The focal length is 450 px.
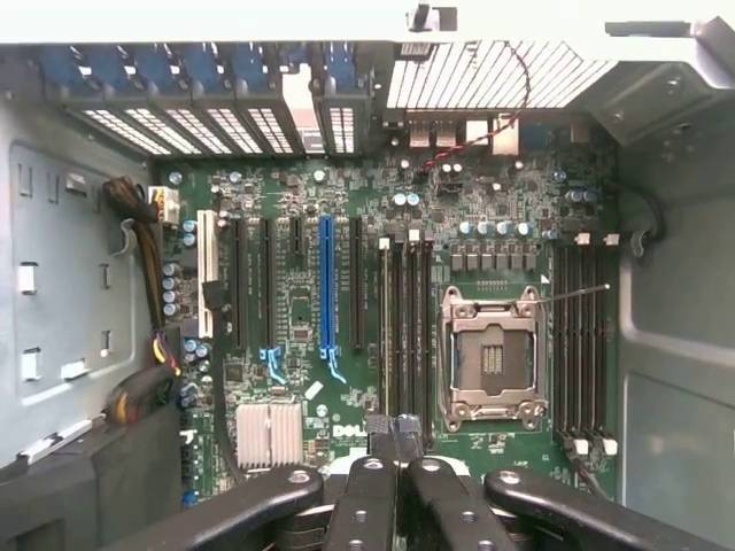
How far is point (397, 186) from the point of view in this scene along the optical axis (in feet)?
1.043

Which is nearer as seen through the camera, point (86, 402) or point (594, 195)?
point (86, 402)

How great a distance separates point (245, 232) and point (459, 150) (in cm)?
15.8

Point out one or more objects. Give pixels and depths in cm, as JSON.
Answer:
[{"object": "board", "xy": [299, 218], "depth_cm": 30.7}, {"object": "socket", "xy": [493, 356], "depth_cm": 31.8}]

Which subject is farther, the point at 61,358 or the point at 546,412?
the point at 546,412

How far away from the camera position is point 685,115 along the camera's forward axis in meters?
0.220

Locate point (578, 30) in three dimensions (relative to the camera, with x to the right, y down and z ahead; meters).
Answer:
(0.084, -0.100, 0.178)

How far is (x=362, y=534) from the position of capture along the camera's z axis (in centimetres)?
7.5

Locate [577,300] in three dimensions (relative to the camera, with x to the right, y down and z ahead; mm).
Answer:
(149, 13, 318)

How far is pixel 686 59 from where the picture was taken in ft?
0.607

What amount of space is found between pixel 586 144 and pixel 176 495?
0.355 metres

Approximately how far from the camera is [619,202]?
0.321 meters

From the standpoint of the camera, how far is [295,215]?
0.317m

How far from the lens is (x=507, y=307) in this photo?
1.042 ft

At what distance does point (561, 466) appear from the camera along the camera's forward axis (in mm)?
324

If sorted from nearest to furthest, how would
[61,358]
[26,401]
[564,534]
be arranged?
[564,534] < [26,401] < [61,358]

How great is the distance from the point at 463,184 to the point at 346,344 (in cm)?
14.0

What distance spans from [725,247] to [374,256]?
0.200 metres
